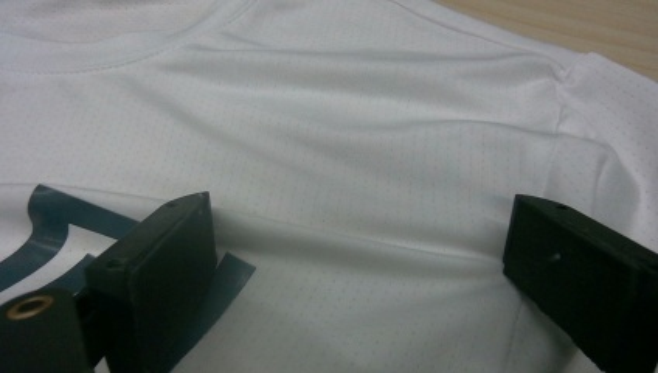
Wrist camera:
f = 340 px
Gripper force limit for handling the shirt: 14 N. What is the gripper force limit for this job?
14 N
How much is the distance from the surface at column 22, row 179 to the fabric near column 371, row 146? Give it in inches. Digits only.
4.9
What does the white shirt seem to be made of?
Thin fabric with tiny holes
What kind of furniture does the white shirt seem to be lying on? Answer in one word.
Table
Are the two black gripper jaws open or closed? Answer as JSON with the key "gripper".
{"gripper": "open"}
From where this photo was taken, how far away is the fabric near column 371, row 146? Give it in inches. Digits only.
5.2
